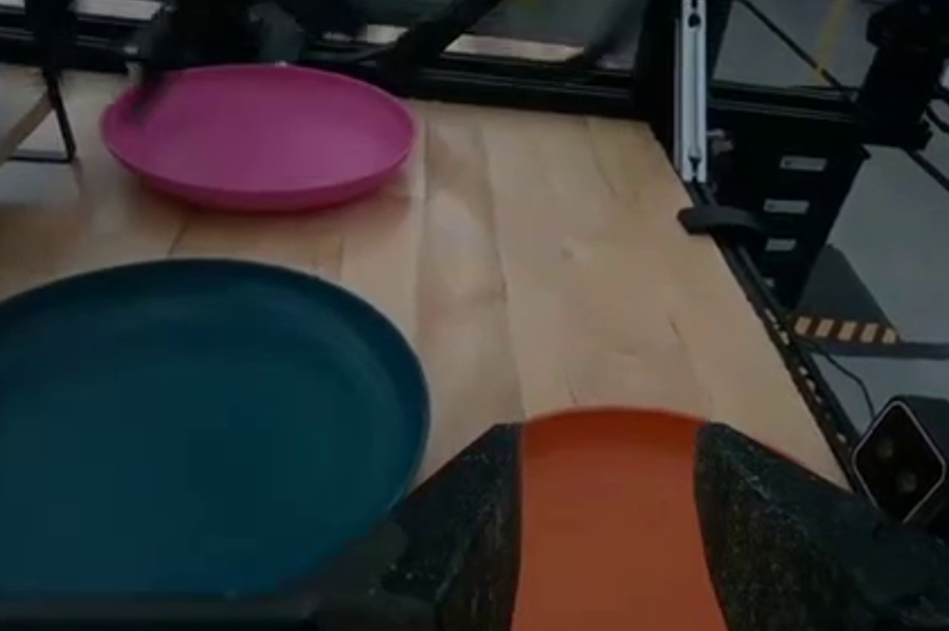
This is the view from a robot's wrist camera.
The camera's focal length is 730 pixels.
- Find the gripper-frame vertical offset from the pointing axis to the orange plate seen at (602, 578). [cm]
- 12.6 cm down
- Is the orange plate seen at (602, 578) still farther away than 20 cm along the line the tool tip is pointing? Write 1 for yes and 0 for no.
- 0
